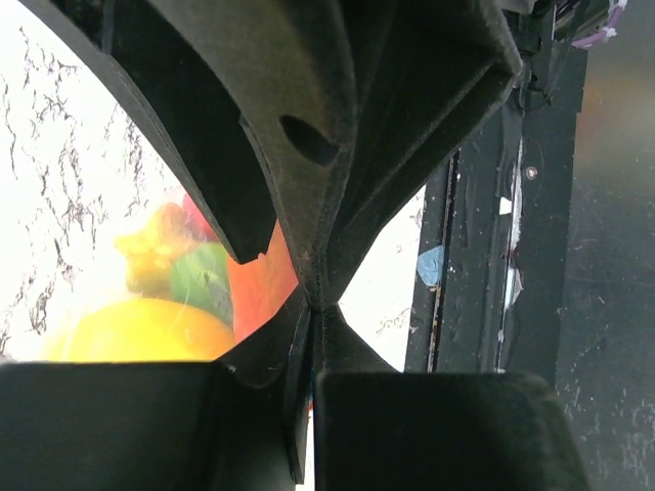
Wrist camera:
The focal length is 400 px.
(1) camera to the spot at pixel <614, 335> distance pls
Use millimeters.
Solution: 401 mm.
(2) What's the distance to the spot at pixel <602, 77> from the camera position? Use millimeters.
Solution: 406 mm.
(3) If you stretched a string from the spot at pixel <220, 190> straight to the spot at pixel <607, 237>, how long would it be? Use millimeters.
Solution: 431 mm.
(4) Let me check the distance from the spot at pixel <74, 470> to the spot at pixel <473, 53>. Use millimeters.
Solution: 83 mm.
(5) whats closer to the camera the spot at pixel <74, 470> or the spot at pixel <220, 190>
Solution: The spot at pixel <74, 470>.
